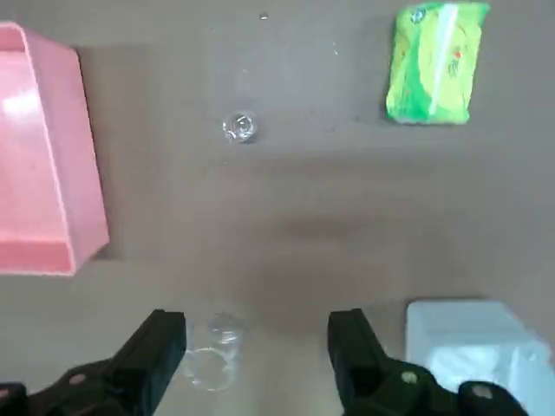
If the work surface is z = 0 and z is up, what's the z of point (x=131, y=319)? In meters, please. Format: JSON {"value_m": 0.000}
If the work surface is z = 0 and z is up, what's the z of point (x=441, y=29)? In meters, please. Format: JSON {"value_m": 0.068}
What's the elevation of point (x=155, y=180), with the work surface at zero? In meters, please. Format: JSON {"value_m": 0.000}
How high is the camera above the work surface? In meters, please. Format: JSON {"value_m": 0.495}
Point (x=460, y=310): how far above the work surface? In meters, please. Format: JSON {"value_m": 0.040}
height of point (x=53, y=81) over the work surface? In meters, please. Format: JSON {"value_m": 0.070}
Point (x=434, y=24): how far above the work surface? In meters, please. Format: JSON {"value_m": 0.066}
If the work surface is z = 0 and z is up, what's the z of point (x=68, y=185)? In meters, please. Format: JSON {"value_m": 0.081}
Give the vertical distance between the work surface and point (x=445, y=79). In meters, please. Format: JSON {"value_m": 0.068}
